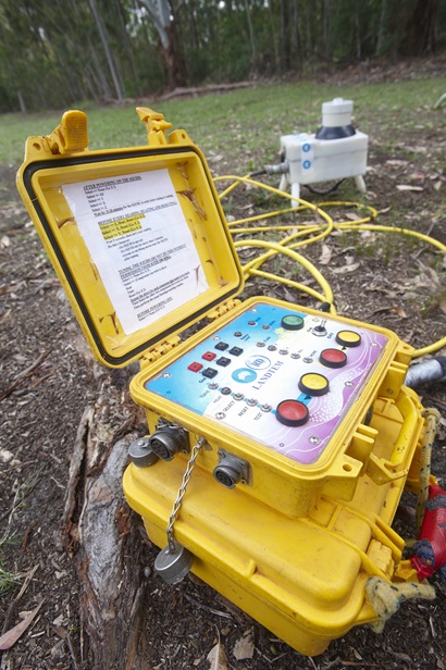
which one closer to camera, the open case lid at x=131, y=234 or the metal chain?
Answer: The metal chain.
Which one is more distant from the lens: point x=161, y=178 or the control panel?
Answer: Point x=161, y=178.
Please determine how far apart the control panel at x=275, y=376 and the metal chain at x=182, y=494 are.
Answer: Around 0.139 m.
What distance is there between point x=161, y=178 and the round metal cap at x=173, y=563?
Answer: Around 0.403 m.
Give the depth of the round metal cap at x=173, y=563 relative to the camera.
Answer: Around 0.402 m.
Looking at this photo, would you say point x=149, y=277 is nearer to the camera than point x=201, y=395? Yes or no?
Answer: No.
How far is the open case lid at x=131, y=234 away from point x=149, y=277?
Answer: Around 0.051 m.
